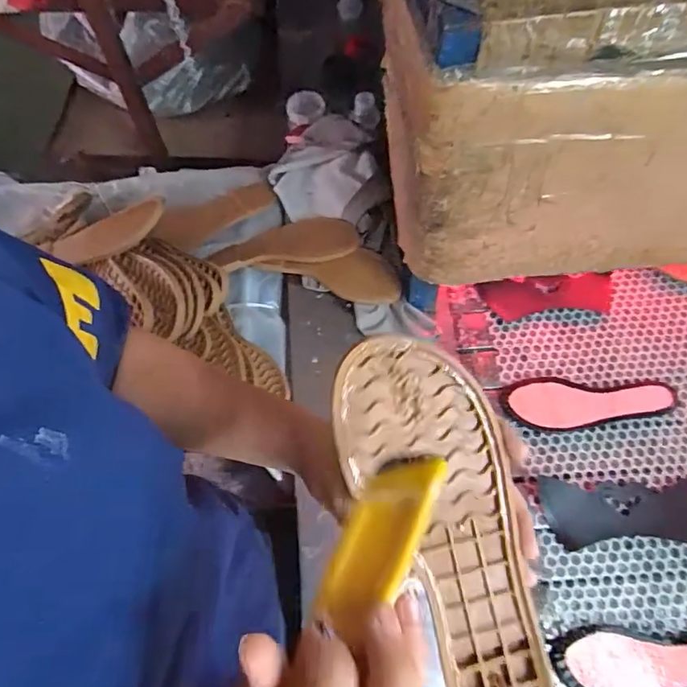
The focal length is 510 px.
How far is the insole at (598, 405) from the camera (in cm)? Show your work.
Opposite edges: (502, 404), (676, 404)
True span ≈ 24.6 cm
Span in pixels = 676 − 502 = 174 px
Depth = focal length × true span ÷ span in pixels = 510 × 24.6 ÷ 174 = 72.1 cm
